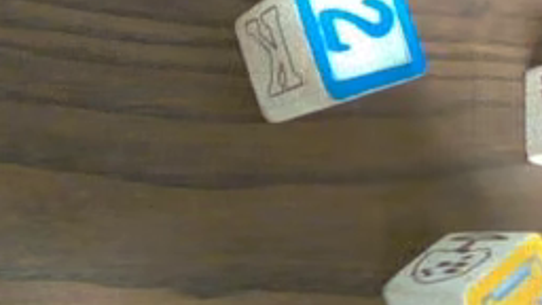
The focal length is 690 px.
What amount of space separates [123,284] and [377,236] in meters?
0.07

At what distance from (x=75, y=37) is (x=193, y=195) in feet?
0.16

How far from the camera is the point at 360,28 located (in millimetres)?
161

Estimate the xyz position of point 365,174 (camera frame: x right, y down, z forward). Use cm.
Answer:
(2.5, 0.6, 19.5)

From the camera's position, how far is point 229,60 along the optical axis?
7.05 inches

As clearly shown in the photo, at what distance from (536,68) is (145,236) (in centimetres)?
13.6

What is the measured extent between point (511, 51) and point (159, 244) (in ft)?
0.43

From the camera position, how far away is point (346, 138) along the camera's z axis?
0.19 metres

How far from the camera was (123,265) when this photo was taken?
0.522 ft

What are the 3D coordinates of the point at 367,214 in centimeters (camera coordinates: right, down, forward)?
(2.5, 1.7, 19.3)

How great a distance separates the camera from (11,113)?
0.15m

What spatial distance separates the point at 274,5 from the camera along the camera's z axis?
162 millimetres

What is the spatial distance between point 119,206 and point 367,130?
0.07 m

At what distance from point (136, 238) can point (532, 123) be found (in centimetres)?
13.0

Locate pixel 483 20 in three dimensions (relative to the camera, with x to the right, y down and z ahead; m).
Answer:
(0.066, -0.042, 0.224)

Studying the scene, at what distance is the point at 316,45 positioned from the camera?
0.15 m

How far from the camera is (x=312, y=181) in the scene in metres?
0.19

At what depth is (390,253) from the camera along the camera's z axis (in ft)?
0.64
